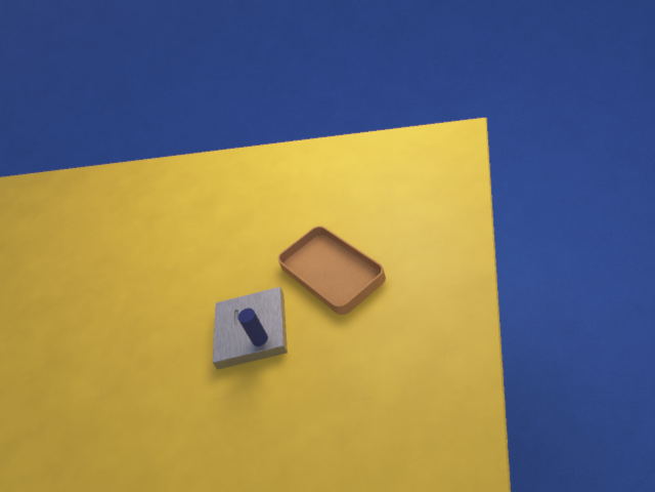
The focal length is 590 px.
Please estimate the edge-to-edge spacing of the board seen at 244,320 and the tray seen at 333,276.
About 1.1 inches
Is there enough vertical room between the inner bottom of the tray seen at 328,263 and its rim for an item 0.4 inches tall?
Yes
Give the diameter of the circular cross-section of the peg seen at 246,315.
About 0.9 inches
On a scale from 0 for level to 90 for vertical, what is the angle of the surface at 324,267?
About 0°
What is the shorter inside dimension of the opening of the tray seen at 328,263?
About 3.3 inches
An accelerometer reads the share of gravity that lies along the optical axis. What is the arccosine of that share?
About 46°
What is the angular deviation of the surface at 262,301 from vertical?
About 90°
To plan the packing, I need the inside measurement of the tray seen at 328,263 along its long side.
About 5.8 inches
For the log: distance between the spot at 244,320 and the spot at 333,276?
About 6.4 inches
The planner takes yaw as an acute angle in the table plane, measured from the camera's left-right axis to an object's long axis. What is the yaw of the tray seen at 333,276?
About 50°
